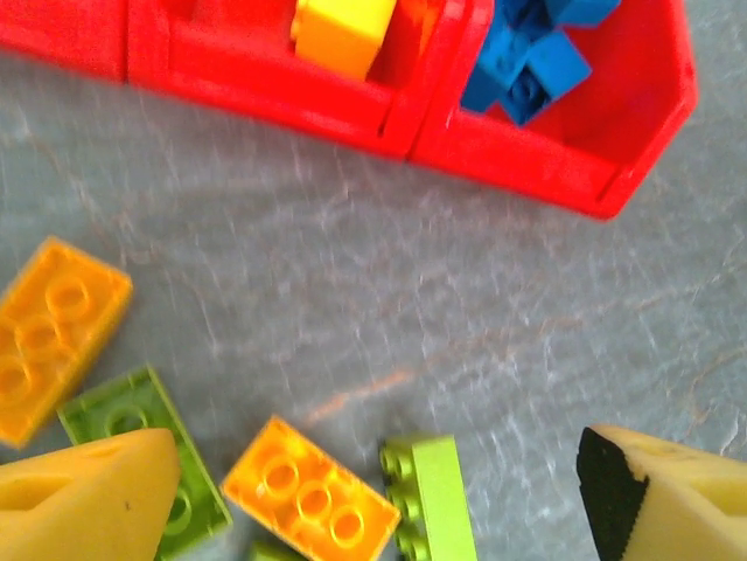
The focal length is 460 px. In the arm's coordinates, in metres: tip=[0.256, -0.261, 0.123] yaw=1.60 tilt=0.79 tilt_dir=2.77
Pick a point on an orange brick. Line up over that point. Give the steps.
Orange brick: at (309, 491)
Spot straight below the gripper: (290, 431)
Error right in the image ≈ 0.007 m
Error up in the image ≈ -0.022 m
Image right, in the arm's axes = (cos(yaw), sin(yaw)) = (cos(1.60), sin(1.60)) = (-0.029, 1.000)
Image up, in the arm's axes = (-sin(yaw), cos(yaw)) = (-1.000, -0.029)
Move = error right × image right + error up × image up = 0.007 × (-0.029, 1.000) + (-0.022) × (-1.000, -0.029) = (0.022, 0.008) m
Goal = tip + move = (0.256, -0.261) + (0.022, 0.008) = (0.278, -0.253) m
Distance to move = √(0.022² + 0.008²) = 0.023 m
Lined up already (within 0.02 m)? 0.023 ≥ 0.02, so no
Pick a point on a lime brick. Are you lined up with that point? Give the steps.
Lime brick: at (430, 500)
Spot straight below the gripper: (290, 431)
Error right in the image ≈ 0.053 m
Error up in the image ≈ -0.027 m
Image right, in the arm's axes = (cos(yaw), sin(yaw)) = (cos(1.60), sin(1.60)) = (-0.029, 1.000)
Image up, in the arm's axes = (-sin(yaw), cos(yaw)) = (-1.000, -0.029)
Move = error right × image right + error up × image up = 0.053 × (-0.029, 1.000) + (-0.027) × (-1.000, -0.029) = (0.025, 0.054) m
Goal = tip + move = (0.256, -0.261) + (0.025, 0.054) = (0.281, -0.207) m
Distance to move = √(0.025² + 0.054²) = 0.060 m
Lined up (within 0.02 m)? 0.060 ≥ 0.02, so no
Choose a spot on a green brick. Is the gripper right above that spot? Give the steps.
Green brick: at (134, 415)
Spot straight below the gripper: (290, 431)
Error right in the image ≈ -0.055 m
Error up in the image ≈ 0.007 m
Image right, in the arm's axes = (cos(yaw), sin(yaw)) = (cos(1.60), sin(1.60)) = (-0.029, 1.000)
Image up, in the arm's axes = (-sin(yaw), cos(yaw)) = (-1.000, -0.029)
Move = error right × image right + error up × image up = -0.055 × (-0.029, 1.000) + 0.007 × (-1.000, -0.029) = (-0.005, -0.055) m
Goal = tip + move = (0.256, -0.261) + (-0.005, -0.055) = (0.251, -0.316) m
Distance to move = √((-0.005)² + (-0.055)²) = 0.055 m
Lined up (within 0.02 m)? 0.055 ≥ 0.02, so no
